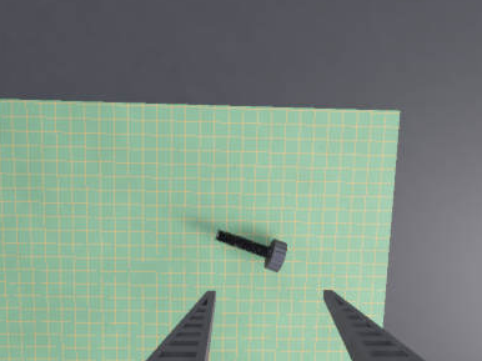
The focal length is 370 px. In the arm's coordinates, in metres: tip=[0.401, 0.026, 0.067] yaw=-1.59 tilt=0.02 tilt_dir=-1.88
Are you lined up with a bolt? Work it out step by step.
Bolt: at (270, 252)
Where the gripper would land: (259, 249)
Error right in the image ≈ 0.007 m
Error up in the image ≈ -0.002 m
Image right, in the arm's axes = (cos(yaw), sin(yaw)) = (cos(-1.59), sin(-1.59)) = (-0.019, -1.000)
Image up, in the arm's axes = (-sin(yaw), cos(yaw)) = (1.000, -0.019)
Move = error right × image right + error up × image up = 0.007 × (-0.019, -1.000) + (-0.002) × (1.000, -0.019) = (-0.002, -0.007) m
Target = tip + move = (0.401, 0.026) + (-0.002, -0.007) = (0.399, 0.019) m
Distance to move = √((-0.002)² + (-0.007)²) = 0.007 m
Lined up (within 0.02 m)? 0.007 < 0.02, so yes
